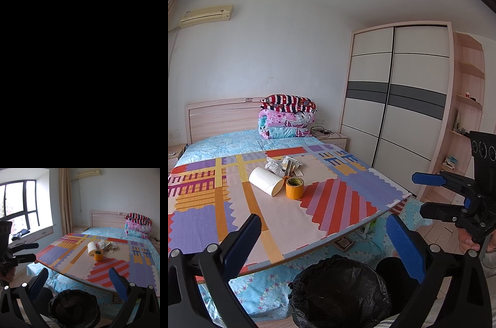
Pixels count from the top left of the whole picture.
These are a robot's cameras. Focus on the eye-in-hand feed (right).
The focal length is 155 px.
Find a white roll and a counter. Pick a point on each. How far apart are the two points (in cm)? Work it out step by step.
White roll: at (265, 181), depth ≈ 39.1 cm
Counter: at (202, 227), depth ≈ 24.3 cm
Gap across the image ≈ 14.7 cm
Depth gap = 39.1 - 24.3 = 14.8 cm
Straight-line distance = √(gap across the image² + depth gap²) = √(14.7² + 14.8²) = 20.9 cm
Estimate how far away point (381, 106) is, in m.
1.896
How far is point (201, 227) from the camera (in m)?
0.243
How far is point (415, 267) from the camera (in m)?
0.061
